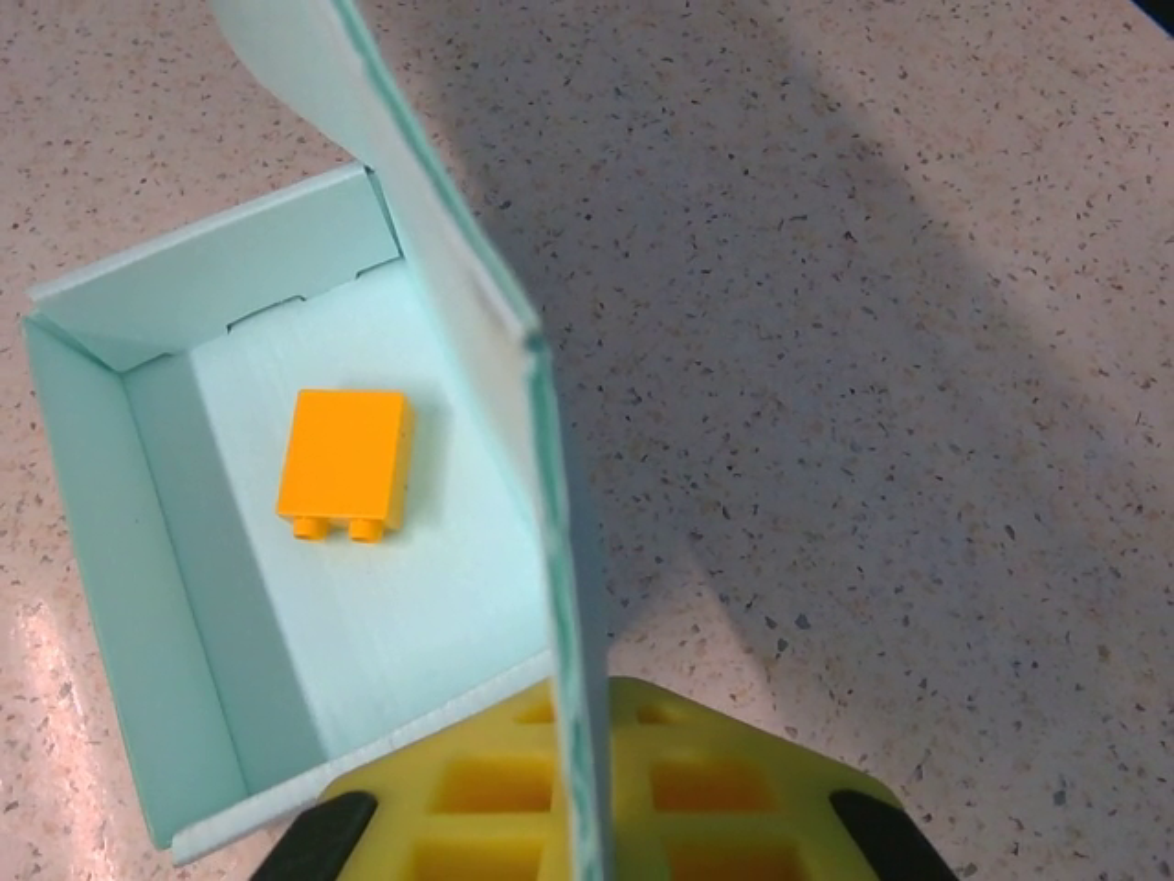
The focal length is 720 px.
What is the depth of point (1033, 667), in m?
0.199
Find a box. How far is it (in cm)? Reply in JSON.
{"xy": [270, 659], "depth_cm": 19.9}
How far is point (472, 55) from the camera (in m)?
0.279
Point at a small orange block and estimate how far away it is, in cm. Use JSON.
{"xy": [343, 478], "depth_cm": 20.2}
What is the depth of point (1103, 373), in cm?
23.0
